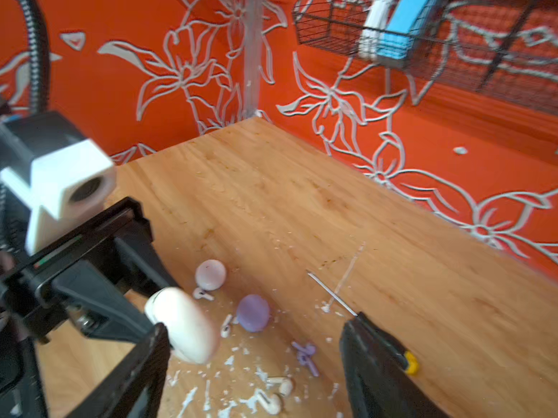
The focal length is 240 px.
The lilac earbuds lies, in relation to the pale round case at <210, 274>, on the right side of it in the image.
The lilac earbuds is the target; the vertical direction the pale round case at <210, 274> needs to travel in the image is down.
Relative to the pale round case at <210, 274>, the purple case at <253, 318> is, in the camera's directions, 7.1 centimeters to the right, 4.6 centimeters down and 4.6 centimeters back.
